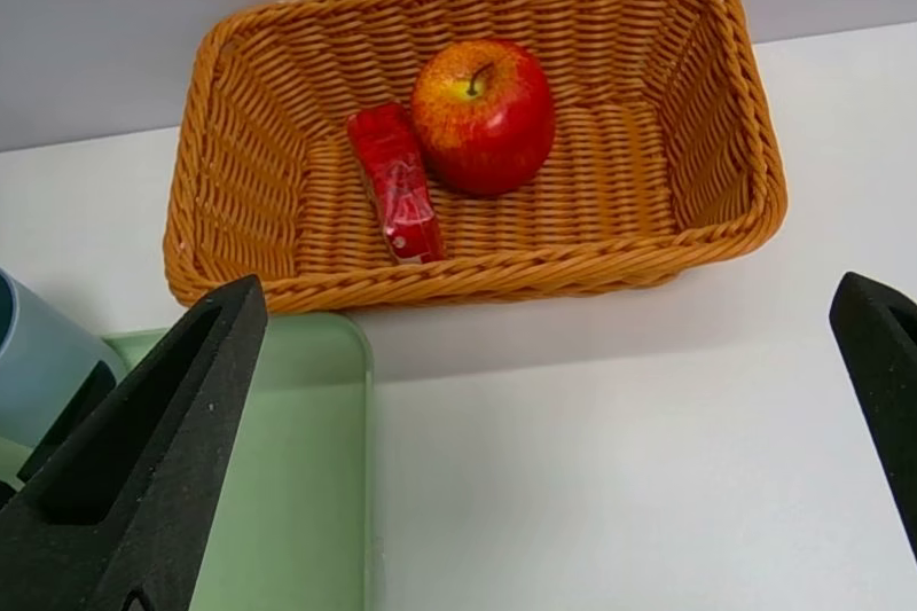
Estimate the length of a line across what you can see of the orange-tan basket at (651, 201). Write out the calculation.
Real span ~ 29.5 cm
Edge pixels: (173, 184), (765, 101)
Span in pixels = sqrt((765 - 173)**2 + (184 - 101)**2) = 598 px
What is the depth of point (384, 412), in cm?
41.0
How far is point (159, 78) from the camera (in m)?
0.478
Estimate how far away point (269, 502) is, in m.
0.394
